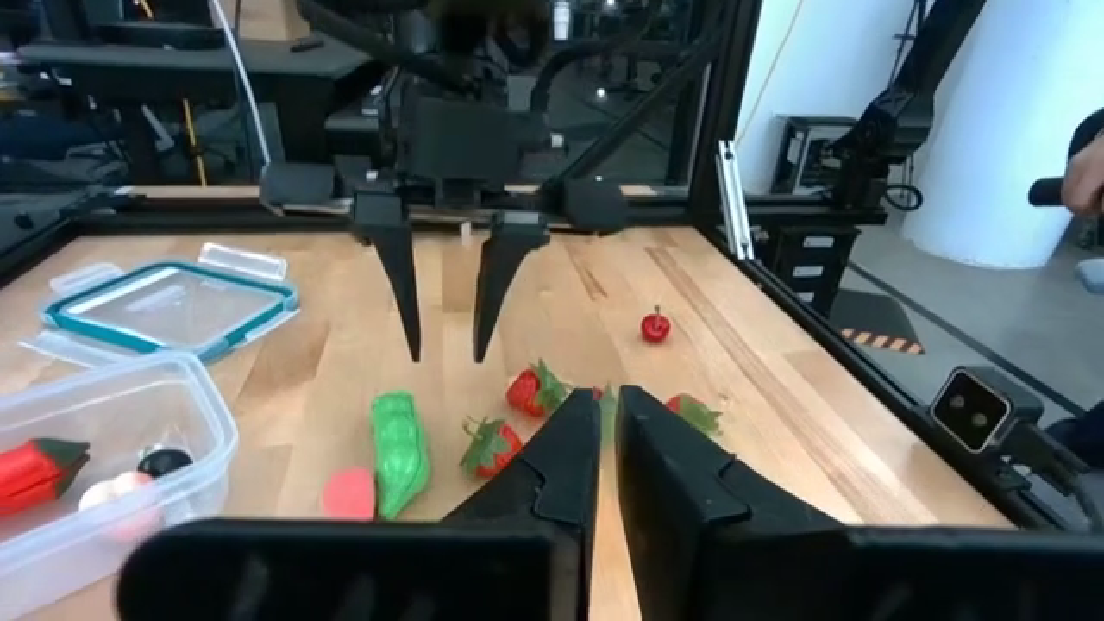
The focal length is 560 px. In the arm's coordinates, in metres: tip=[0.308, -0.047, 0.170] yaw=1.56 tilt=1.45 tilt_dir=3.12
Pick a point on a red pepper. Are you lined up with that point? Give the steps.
Red pepper: at (43, 463)
Going straight down, the gripper lands: below the picture
Gap right in the picture ≈ -0.266 m
Gap up in the picture ≈ 0.131 m
Picture right, in the arm's axes = (cos(yaw), sin(yaw)) = (cos(1.56), sin(1.56)) = (0.011, 1.000)
Picture up, in the arm's axes = (-sin(yaw), cos(yaw)) = (-1.000, 0.011)
Move = gap right * picture right + gap up * picture up = -0.266 * (0.011, 1.000) + 0.131 * (-1.000, 0.011) = (-0.134, -0.265) m
Goal = tip + move = (0.308, -0.047) + (-0.134, -0.265) = (0.174, -0.312) m
Distance to move = sqrt((-0.134)^2 + (-0.265)^2) = 0.297 m
Lined up (within 0.02 m)? 0.297 >= 0.02, so no
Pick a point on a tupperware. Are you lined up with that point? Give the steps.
Tupperware: at (140, 404)
Going straight down, the gripper lands: below the picture
Gap right in the picture ≈ -0.250 m
Gap up in the picture ≈ 0.180 m
Picture right, in the arm's axes = (cos(yaw), sin(yaw)) = (cos(1.56), sin(1.56)) = (0.011, 1.000)
Picture up, in the arm's axes = (-sin(yaw), cos(yaw)) = (-1.000, 0.011)
Move = gap right * picture right + gap up * picture up = -0.250 * (0.011, 1.000) + 0.180 * (-1.000, 0.011) = (-0.183, -0.248) m
Goal = tip + move = (0.308, -0.047) + (-0.183, -0.248) = (0.125, -0.295) m
Distance to move = sqrt((-0.183)^2 + (-0.248)^2) = 0.308 m
Lined up (within 0.02 m)? 0.308 >= 0.02, so no
